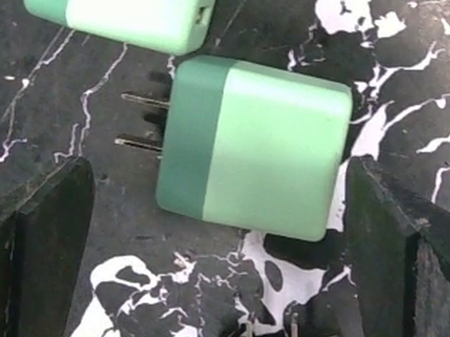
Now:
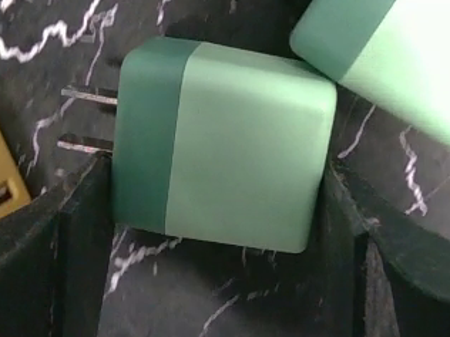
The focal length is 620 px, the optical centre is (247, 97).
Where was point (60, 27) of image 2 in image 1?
out of view
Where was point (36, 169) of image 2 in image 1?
out of view
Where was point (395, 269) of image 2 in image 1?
on the gripper
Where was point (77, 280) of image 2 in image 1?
on the gripper
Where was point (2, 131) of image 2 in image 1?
out of view
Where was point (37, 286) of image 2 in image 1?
on the gripper
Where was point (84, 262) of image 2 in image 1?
on the gripper
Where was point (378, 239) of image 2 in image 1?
on the gripper
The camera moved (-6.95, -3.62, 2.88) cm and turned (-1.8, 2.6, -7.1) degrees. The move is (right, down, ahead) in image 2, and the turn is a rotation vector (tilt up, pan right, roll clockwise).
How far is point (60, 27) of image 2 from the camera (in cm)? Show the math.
Same point in image 1: out of view, so can't triangulate
Estimated depth ≈ 16.1 cm
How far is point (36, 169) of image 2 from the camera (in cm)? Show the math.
Same point in image 1: out of view, so can't triangulate
Estimated depth ≈ 16.9 cm
